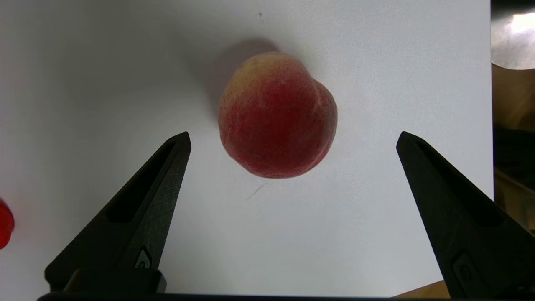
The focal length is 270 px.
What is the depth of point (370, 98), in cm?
21.0
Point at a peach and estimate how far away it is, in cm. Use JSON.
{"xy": [276, 115], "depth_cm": 13.1}
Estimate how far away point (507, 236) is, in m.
0.07
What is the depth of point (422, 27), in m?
0.19
